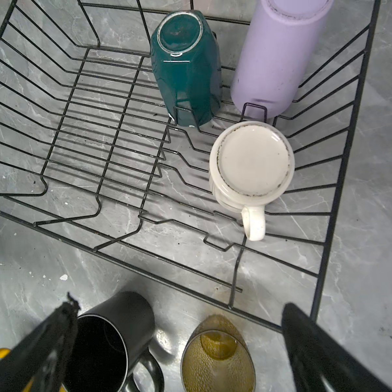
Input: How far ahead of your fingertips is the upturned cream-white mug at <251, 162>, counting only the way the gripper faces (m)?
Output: Close to 0.141 metres.
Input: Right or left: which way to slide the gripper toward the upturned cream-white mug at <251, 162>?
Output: right
